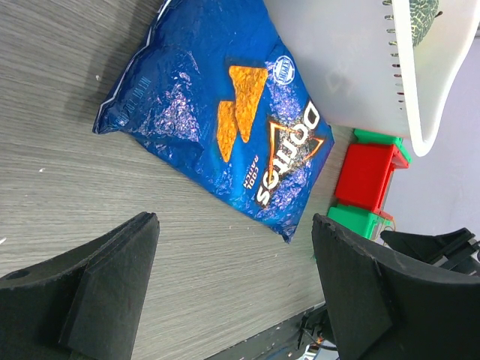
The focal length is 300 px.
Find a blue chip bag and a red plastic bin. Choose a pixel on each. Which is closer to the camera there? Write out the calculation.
Blue chip bag: at (211, 94), depth ~ 23.0 cm
Red plastic bin: at (370, 164), depth ~ 49.5 cm
Comparison: 23.0 < 49.5
Closer to the camera: blue chip bag
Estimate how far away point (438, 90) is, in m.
0.393
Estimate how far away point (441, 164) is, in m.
0.773
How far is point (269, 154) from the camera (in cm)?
32.9
